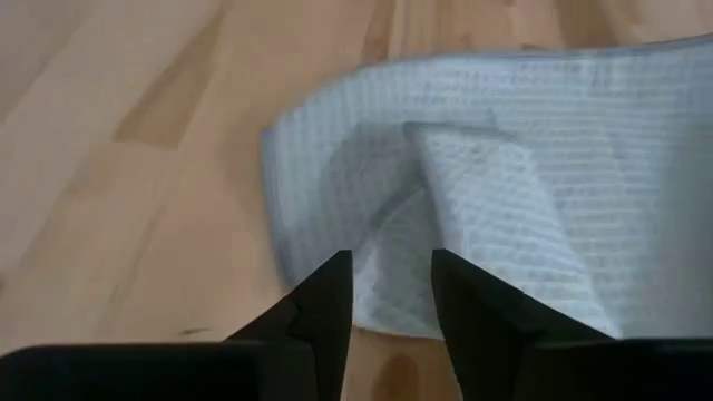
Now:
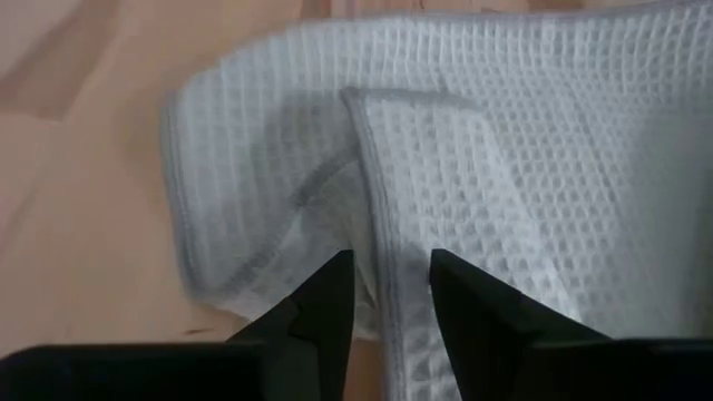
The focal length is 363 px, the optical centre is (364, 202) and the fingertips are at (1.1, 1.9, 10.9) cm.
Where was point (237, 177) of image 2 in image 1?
[322, 201]
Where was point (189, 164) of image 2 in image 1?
[284, 189]
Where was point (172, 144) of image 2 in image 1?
[269, 172]
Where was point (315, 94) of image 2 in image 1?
[383, 126]
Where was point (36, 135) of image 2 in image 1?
[155, 162]
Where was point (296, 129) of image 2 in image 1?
[368, 158]
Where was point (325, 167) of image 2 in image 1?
[398, 191]
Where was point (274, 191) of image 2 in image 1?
[351, 212]
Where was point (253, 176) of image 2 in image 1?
[334, 200]
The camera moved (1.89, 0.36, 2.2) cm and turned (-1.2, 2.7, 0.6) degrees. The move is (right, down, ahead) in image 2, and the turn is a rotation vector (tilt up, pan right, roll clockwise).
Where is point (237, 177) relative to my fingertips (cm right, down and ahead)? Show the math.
In image 1: (322, 201)
Lens distortion: small
With the camera's turn undone = (322, 201) rotated by (1.2, -2.7, -0.6) degrees = (304, 194)
Shift in x = 304 − 237 = 67 px
Pixels from centre = 304 − 364 = -60 px
Depth = (focal length × move right − pixels from centre × move ahead) ÷ shift = (363 × 1.89 − (-60) × 2.2) ÷ 67 = (686.07 − (-132)) ÷ 67 = 818.07 ÷ 67 = 12.2 cm
Right of the camera = (x − centre x) × depth ÷ focal length = (237 − 364) × 12.2 ÷ 363 = -4.3 cm
Down from the camera = (y − centre y) × depth ÷ focal length = (177 − 202) × 12.2 ÷ 363 = -0.8 cm
From the fingertips = (right, down, depth) − fingertips = (-4.3, -0.8, 12.2) − (1.1, 1.9, 10.9) = (-5.4, -2.7, 1.3) cm
Between the fingers? no
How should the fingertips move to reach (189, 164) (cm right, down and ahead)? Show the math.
In image 1: (284, 189)
Lens distortion: small
With the camera's turn undone = (284, 189) rotated by (1.2, -2.7, -0.6) degrees = (266, 182)
Shift in x = 266 − 189 = 77 px
Pixels from centre = 266 − 364 = -98 px
Depth = (focal length × move right − pixels from centre × move ahead) ÷ shift = (363 × 1.89 − (-98) × 2.2) ÷ 77 = (686.07 − (-215.6)) ÷ 77 = 901.67 ÷ 77 = 11.7 cm
Right of the camera = (x − centre x) × depth ÷ focal length = (189 − 364) × 11.7 ÷ 363 = -5.6 cm
Down from the camera = (y − centre y) × depth ÷ focal length = (164 − 202) × 11.7 ÷ 363 = -1.2 cm
From the fingertips = (right, down, depth) − fingertips = (-5.6, -1.2, 11.7) − (1.1, 1.9, 10.9) = (-6.7, -3.1, 0.8) cm
Between the fingers? no
